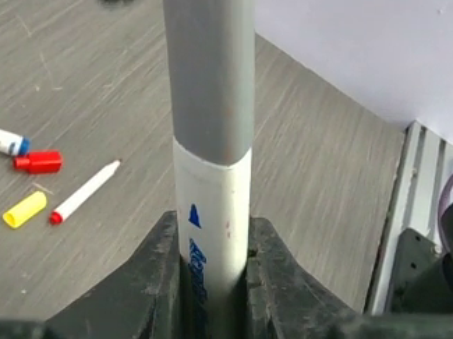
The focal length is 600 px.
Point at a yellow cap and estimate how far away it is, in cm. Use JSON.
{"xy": [24, 209], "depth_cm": 41.0}
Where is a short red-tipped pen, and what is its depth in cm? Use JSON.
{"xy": [85, 191], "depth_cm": 44.5}
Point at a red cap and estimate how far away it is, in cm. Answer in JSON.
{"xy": [38, 162], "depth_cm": 43.7}
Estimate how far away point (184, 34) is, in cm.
7.9
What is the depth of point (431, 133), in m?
0.758
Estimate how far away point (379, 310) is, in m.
0.510
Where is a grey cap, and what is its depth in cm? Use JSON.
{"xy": [205, 27], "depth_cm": 7.7}
